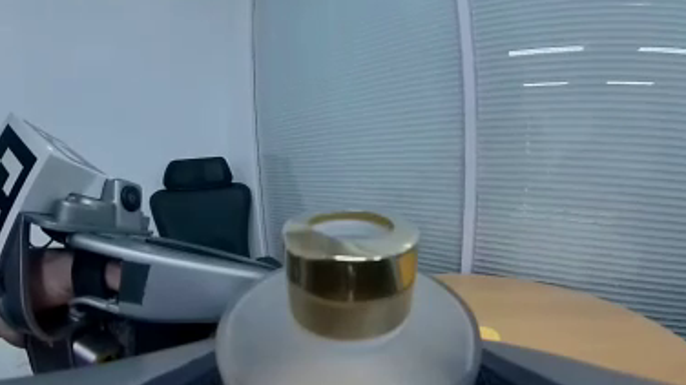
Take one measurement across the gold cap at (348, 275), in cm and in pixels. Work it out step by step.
Physical size ≈ 2.9 cm
Endpoints: (287, 275), (415, 275)
Size in the image = 415 − 287 = 128 px
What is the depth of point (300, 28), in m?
1.153
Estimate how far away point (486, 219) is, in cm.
82.9
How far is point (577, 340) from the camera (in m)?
0.445
